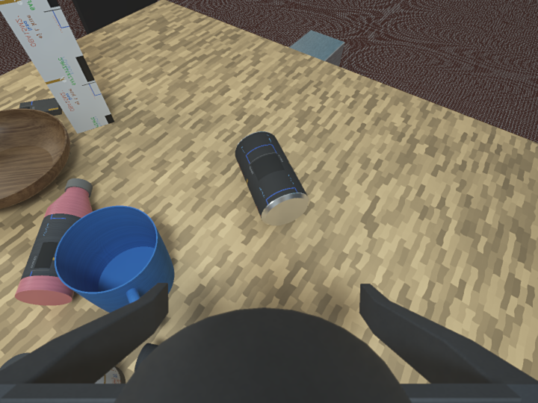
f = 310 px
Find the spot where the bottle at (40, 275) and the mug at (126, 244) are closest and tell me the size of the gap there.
1.3 cm
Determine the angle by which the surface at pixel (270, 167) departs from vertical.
83 degrees
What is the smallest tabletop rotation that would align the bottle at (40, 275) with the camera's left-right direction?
84 degrees
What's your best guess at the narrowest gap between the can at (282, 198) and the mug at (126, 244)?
11.7 cm
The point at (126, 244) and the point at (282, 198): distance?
20.0 cm
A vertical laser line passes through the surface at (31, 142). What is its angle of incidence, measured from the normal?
23 degrees
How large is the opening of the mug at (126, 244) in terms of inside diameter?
9.0 cm
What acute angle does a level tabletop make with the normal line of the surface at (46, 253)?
82 degrees
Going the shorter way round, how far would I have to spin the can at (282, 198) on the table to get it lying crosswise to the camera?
69 degrees
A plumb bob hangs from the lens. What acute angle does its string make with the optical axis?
35 degrees
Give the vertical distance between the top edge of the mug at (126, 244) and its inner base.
8.7 cm
